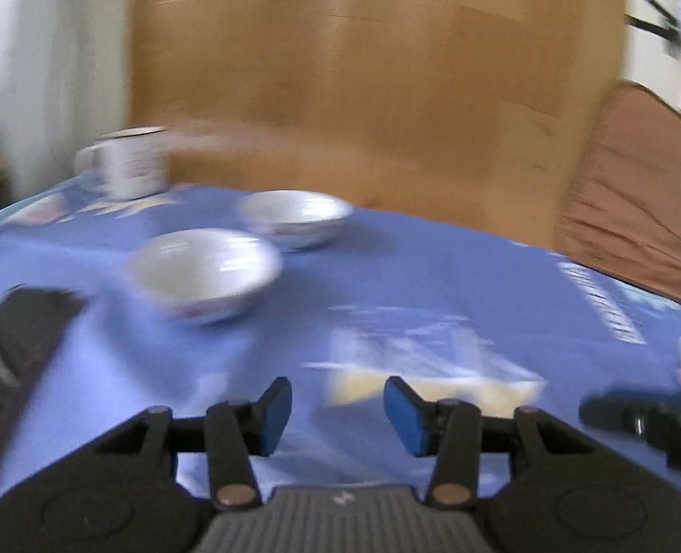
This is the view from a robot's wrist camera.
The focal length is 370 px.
the point at x=355, y=194 depth from viewpoint = 50 centimetres
depth to the point at x=196, y=314 = 19 centimetres
depth to the point at x=609, y=185 = 44 centimetres
